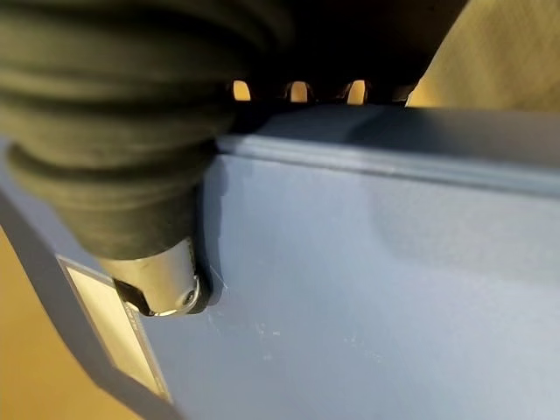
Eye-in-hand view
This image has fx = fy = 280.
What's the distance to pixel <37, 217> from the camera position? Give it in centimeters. About 12.3 cm.
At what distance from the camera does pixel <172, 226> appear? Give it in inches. About 3.0 in.
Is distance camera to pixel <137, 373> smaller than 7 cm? No.
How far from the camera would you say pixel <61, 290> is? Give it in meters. About 0.150 m.
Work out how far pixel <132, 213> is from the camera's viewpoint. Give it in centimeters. About 7.0 cm.
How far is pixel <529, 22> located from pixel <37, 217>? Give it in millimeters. About 681 mm.
